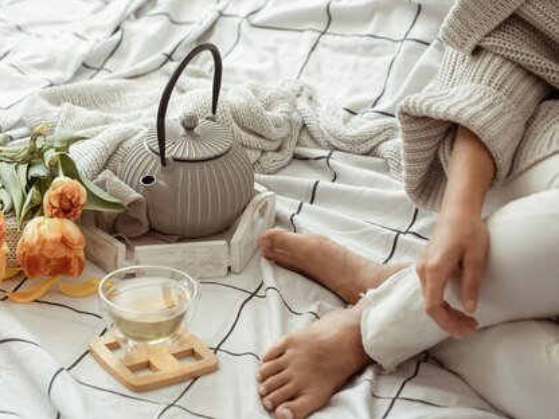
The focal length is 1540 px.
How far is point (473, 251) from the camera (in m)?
1.513
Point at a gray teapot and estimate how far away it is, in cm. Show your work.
Location: (191, 167)
Edge pixels: (190, 53), (191, 237)
Span in the image = sqrt((191 - 190)^2 + (237 - 53)^2) = 184 px
Actual span ≈ 21.0 cm
Depth = focal length * actual span / span in the image = 1540 * 21.0 / 184 = 175.8 cm
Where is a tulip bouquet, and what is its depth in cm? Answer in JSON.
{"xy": [24, 210], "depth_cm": 175.9}
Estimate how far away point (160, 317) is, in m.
1.581
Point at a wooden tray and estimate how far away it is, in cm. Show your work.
Location: (187, 251)
Edge pixels: (86, 257), (273, 223)
Span in the image = sqrt((273 - 86)^2 + (257 - 223)^2) = 190 px
Actual span ≈ 21.7 cm
Depth = focal length * actual span / span in the image = 1540 * 21.7 / 190 = 175.9 cm
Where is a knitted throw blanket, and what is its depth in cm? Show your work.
Location: (235, 110)
Edge pixels: (26, 108), (397, 129)
Span in the image = sqrt((397 - 26)^2 + (129 - 108)^2) = 372 px
Actual span ≈ 47.9 cm
Depth = focal length * actual span / span in the image = 1540 * 47.9 / 372 = 198.3 cm
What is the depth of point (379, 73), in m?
2.063
